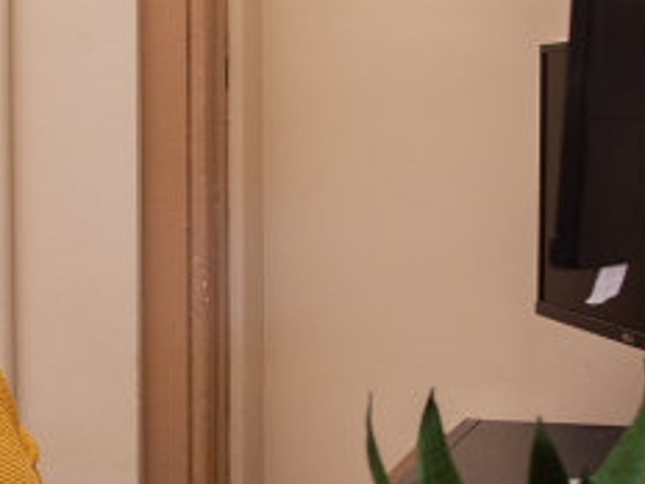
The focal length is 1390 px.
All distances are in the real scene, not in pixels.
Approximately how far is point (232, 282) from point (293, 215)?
0.15m

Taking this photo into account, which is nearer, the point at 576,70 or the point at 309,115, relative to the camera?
the point at 576,70

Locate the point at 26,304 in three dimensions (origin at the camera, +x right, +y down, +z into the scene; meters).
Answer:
(-0.44, 0.09, 2.05)

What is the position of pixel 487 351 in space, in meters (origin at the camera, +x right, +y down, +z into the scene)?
(0.24, 0.16, 2.06)

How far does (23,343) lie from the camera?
6.74ft

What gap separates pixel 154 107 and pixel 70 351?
382mm

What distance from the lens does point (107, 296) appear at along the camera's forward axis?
2022mm

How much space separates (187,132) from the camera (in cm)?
198

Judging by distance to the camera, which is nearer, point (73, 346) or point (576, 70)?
point (576, 70)

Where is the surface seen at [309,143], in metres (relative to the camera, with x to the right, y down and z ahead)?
(-0.02, -0.15, 2.12)

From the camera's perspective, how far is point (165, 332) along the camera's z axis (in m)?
2.02

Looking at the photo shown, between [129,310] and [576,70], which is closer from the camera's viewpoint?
[576,70]

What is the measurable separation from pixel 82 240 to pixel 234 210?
229 mm

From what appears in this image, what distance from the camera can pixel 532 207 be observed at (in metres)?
2.04

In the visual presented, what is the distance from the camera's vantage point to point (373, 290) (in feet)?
6.89

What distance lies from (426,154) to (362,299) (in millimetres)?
235

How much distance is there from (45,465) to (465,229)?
717 millimetres

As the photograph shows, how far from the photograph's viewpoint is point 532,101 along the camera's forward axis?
203 cm

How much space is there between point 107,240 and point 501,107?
1.98ft

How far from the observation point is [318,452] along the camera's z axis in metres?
2.15

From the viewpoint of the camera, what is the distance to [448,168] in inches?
81.3
